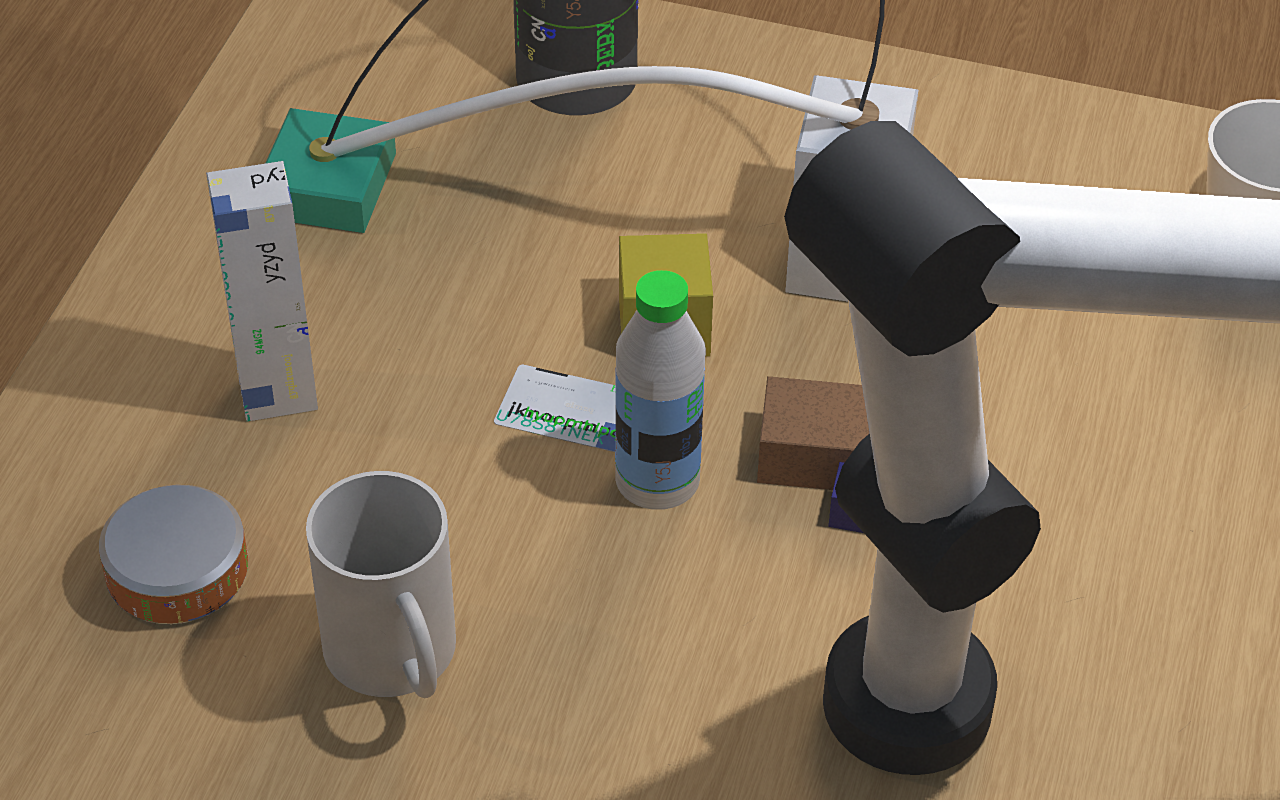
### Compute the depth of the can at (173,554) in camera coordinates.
4.9 feet

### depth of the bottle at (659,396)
4.8 feet

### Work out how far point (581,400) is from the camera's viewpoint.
5.3 feet

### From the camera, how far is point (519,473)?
5.2 feet

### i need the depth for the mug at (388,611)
4.6 feet

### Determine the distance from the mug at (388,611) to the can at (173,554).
0.5 feet

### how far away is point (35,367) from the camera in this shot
5.3 feet

